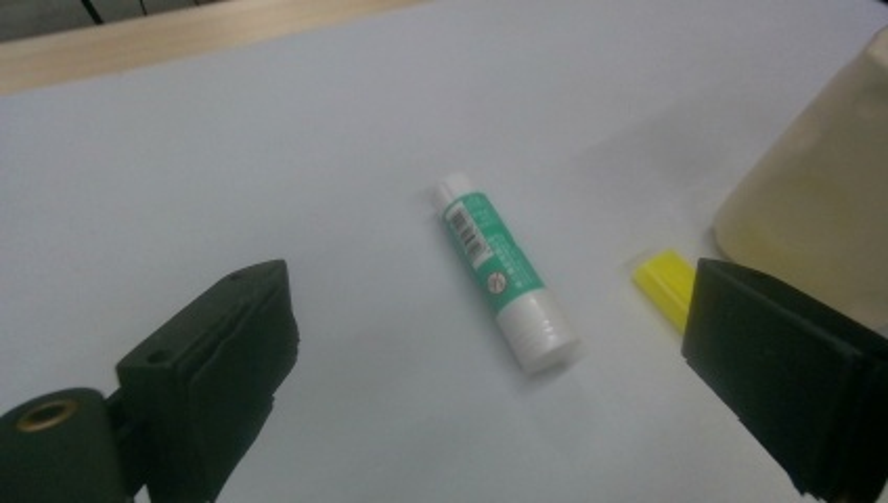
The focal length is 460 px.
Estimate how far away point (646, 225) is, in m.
0.24
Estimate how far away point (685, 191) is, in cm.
25.6
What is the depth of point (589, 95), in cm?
29.8
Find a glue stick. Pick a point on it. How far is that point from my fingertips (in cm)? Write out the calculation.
Where the fingertips would meet: at (483, 282), depth ≈ 11.4 cm
Glue stick: at (530, 319), depth ≈ 18.0 cm
Ahead = object depth - fingertip depth = 18.0 - 11.4 = 6.6 cm
Right of the fingertips ≈ 2.5 cm
Down from the fingertips ≈ 1.9 cm
Total distance = √(ahead² + right² + down²) = √(6.6² + 2.5² + 1.9²) = 7.3 cm
